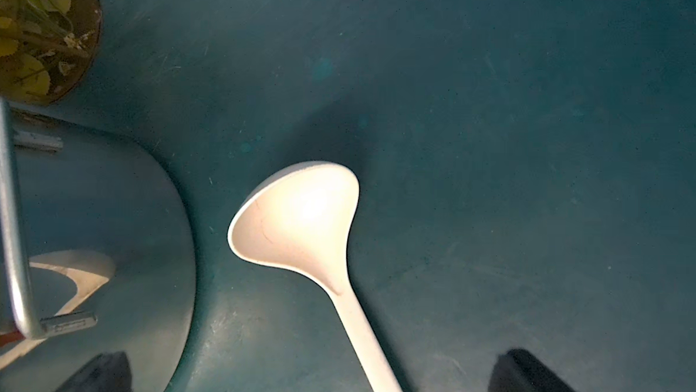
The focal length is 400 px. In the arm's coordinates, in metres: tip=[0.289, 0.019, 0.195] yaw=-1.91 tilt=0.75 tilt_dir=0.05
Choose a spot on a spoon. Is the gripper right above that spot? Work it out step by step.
Spoon: pixel (289, 230)
Where the gripper would land: (397, 299)
Offset right in the picture ≈ -0.063 m
Offset up in the picture ≈ 0.043 m
Picture right, in the arm's axes = (cos(yaw), sin(yaw)) = (cos(-1.91), sin(-1.91)) = (-0.333, -0.943)
Picture up, in the arm's axes = (-sin(yaw), cos(yaw)) = (0.943, -0.333)
Move = offset right × picture right + offset up × picture up = -0.063 × (-0.333, -0.943) + 0.043 × (0.943, -0.333) = (0.062, 0.045) m
Target = tip + move = (0.289, 0.019) + (0.062, 0.045) = (0.351, 0.064) m
Length of the move = √(0.062² + 0.045²) = 0.077 m
Lined up (within 0.02 m)? 0.077 ≥ 0.02, so no
